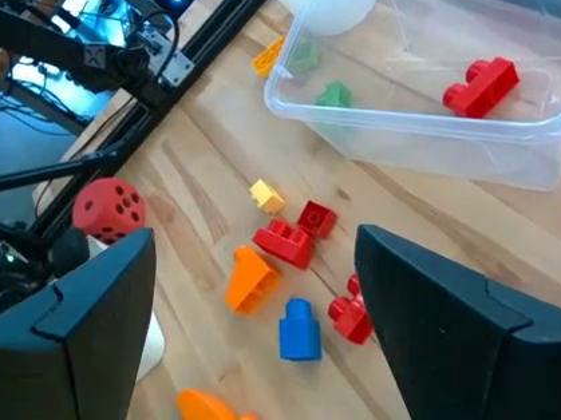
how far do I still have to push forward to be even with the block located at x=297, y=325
Roughly 259 mm.
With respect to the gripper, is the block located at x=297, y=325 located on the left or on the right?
That's right.
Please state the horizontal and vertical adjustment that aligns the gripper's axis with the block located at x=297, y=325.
It's 64 mm right and 234 mm down in the gripper's frame.
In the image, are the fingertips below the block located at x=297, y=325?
No.
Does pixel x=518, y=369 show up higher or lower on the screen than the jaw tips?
Pixel x=518, y=369 is lower in the frame.
